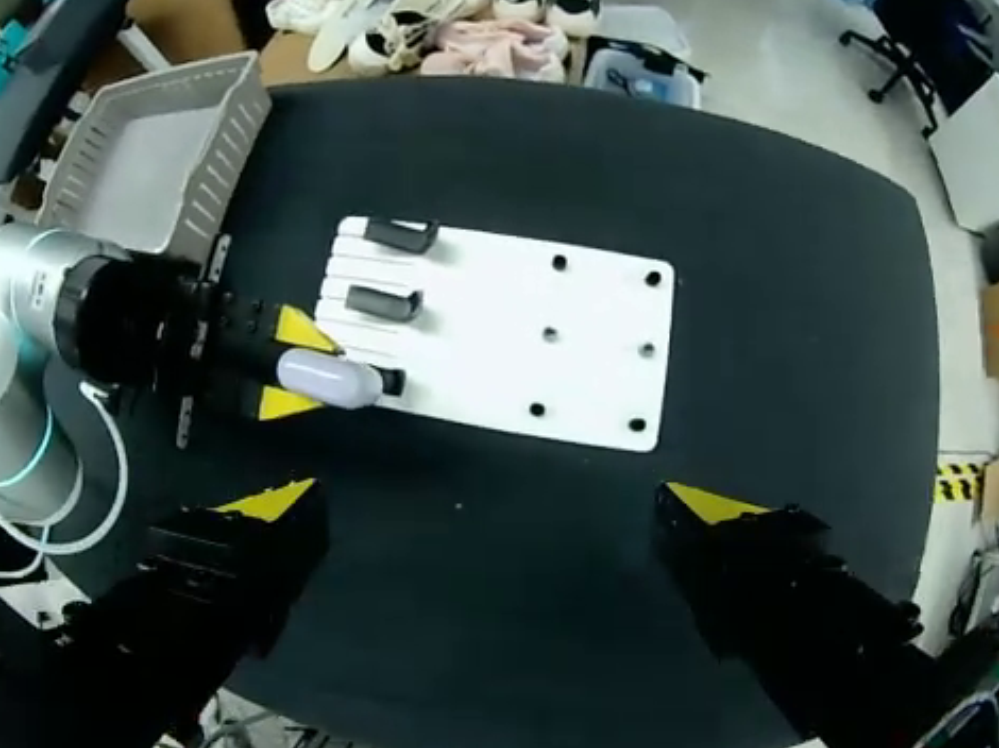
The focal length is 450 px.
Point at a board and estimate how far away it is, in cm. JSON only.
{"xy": [526, 334], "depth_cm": 35.7}
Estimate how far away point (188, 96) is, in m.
0.432
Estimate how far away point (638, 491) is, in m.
0.331
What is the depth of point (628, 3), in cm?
141.1
